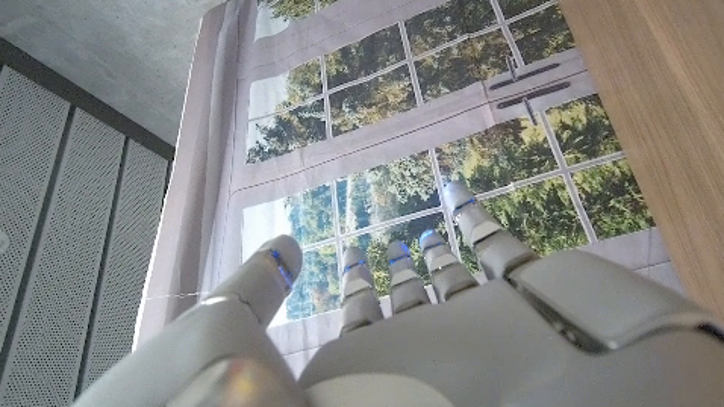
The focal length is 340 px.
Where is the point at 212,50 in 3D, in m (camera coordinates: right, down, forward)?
(-0.396, -0.378, 0.997)

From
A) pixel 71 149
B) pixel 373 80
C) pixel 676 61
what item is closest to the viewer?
pixel 676 61

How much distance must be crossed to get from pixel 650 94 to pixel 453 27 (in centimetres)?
41.8

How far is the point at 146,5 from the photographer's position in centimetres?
116.1

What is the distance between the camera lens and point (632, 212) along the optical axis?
45.5cm

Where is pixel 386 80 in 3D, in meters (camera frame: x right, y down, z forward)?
(0.057, -0.236, 0.727)

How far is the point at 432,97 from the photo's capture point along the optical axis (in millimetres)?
664

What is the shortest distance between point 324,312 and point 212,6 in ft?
3.290

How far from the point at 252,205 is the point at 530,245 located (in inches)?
20.86

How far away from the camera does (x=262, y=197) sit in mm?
716

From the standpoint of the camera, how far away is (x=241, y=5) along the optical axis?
106.5 cm

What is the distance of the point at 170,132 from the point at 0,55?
51.0 centimetres

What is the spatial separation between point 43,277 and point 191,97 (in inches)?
29.19

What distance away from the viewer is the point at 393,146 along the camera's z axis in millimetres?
652

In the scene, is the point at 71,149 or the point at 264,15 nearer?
the point at 264,15

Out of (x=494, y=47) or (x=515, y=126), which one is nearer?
(x=515, y=126)

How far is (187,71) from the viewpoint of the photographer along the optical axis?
1.363 meters

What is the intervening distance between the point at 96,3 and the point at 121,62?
0.668 feet

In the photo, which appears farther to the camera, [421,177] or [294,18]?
[294,18]

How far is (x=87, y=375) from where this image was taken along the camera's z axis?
117.8 cm

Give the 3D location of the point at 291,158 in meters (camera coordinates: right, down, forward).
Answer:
(-0.141, -0.085, 0.735)

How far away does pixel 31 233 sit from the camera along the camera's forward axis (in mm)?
1153

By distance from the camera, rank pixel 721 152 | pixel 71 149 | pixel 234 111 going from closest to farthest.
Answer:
1. pixel 721 152
2. pixel 234 111
3. pixel 71 149
